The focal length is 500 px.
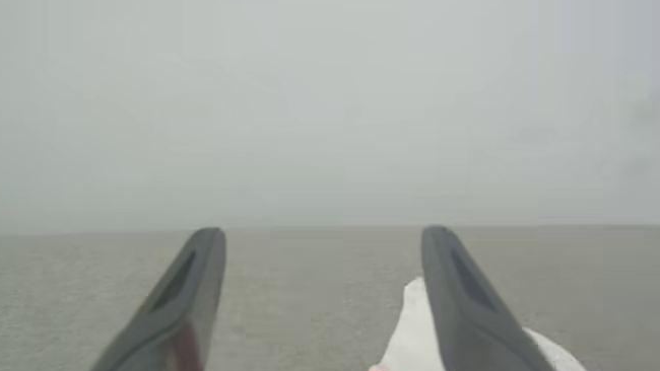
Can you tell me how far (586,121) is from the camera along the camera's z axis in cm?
71.2

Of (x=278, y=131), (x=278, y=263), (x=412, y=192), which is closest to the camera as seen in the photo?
(x=278, y=263)

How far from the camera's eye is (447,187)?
0.69 metres

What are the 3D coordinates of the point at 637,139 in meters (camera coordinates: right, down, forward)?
(0.468, -0.071, 0.750)

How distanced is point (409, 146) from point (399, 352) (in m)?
0.37

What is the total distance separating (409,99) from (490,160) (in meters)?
0.16

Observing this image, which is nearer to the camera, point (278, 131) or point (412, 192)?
point (278, 131)

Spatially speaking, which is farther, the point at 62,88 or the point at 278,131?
the point at 278,131

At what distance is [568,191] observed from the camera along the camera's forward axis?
2.477ft

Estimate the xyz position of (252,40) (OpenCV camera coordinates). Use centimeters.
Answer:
(-8.5, -15.9, 55.2)

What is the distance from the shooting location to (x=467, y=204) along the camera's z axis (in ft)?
2.35

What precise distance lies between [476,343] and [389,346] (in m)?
0.27

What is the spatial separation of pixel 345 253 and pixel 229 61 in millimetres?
259

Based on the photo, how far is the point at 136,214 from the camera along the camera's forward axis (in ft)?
1.95

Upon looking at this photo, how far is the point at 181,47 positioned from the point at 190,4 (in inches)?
1.75

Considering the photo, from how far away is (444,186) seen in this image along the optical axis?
0.69 meters

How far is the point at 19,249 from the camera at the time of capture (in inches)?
15.76

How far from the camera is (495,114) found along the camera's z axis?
66.8cm

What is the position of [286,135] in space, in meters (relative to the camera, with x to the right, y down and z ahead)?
(-0.053, -0.061, 0.605)

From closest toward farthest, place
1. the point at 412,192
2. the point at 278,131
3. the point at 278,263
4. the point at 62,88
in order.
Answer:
the point at 278,263 < the point at 62,88 < the point at 278,131 < the point at 412,192

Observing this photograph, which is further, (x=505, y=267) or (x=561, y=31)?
(x=561, y=31)

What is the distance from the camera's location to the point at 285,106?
59.1 centimetres

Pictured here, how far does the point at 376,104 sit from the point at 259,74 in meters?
0.15
